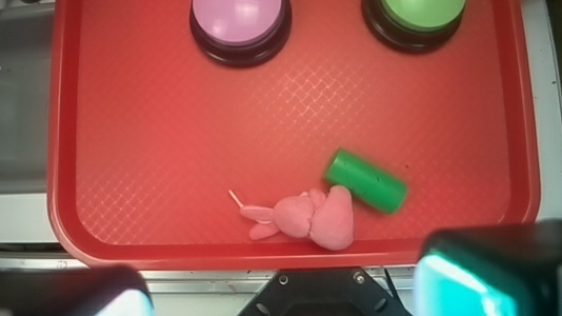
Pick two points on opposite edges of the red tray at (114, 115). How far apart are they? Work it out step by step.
Real span: about 40.7 cm
Edge pixels: (49, 105), (529, 82)
Apparent span = sqrt((529 - 49)^2 + (105 - 82)^2) = 481 px
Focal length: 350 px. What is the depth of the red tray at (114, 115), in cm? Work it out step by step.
Distance = focal length * real span / apparent span = 350 * 40.7 / 481 = 29.6 cm
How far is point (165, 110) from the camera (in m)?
0.296
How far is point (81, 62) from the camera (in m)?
0.299
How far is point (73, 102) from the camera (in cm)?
29.4
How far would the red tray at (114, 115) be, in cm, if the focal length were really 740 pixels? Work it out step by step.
Distance = focal length * real span / apparent span = 740 * 40.7 / 481 = 62.6 cm
